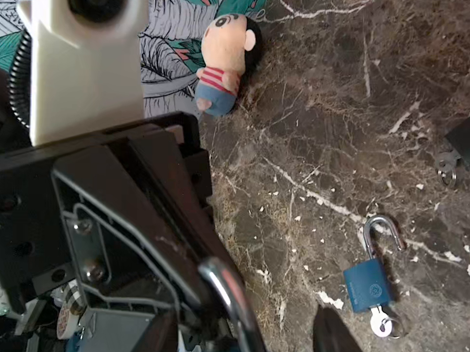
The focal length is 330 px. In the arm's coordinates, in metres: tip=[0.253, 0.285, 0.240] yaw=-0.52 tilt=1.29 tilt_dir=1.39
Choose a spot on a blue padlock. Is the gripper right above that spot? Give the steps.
Blue padlock: pixel (367, 280)
Spot straight below the gripper: (238, 326)
Gap right in the picture ≈ -0.071 m (measured parallel to the ground, though from here the point appears right of the landing spot)
Gap up in the picture ≈ 0.066 m
Picture right, in the arm's axes = (cos(yaw), sin(yaw)) = (cos(-0.52), sin(-0.52)) = (0.868, -0.497)
Picture up, in the arm's axes = (-sin(yaw), cos(yaw)) = (0.497, 0.868)
Move = gap right × picture right + gap up × picture up = -0.071 × (0.868, -0.497) + 0.066 × (0.497, 0.868) = (-0.029, 0.093) m
Target = tip + move = (0.253, 0.285) + (-0.029, 0.093) = (0.224, 0.378) m
Distance to move = √((-0.029)² + 0.093²) = 0.097 m
Lined up (within 0.02 m)? 0.097 ≥ 0.02, so no
